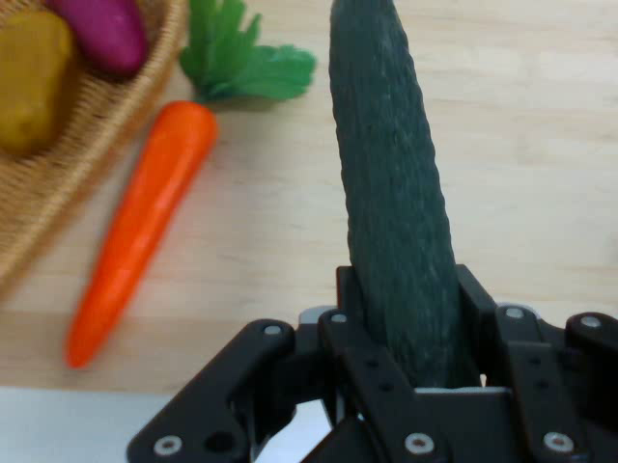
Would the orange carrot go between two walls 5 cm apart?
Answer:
Yes
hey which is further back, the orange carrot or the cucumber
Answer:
The orange carrot
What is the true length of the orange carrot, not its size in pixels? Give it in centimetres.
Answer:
17.6 cm
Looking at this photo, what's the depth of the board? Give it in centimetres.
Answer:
42.5 cm
